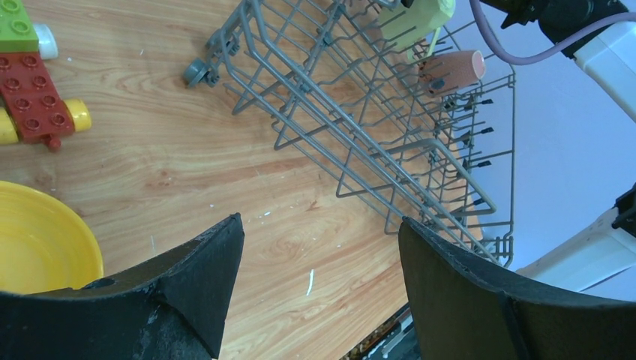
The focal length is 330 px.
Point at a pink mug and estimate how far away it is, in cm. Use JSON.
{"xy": [451, 70], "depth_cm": 59.5}
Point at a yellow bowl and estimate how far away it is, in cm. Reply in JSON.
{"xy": [52, 260], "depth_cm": 20.8}
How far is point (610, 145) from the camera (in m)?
0.652
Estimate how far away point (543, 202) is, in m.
0.752
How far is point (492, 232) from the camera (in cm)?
83.9
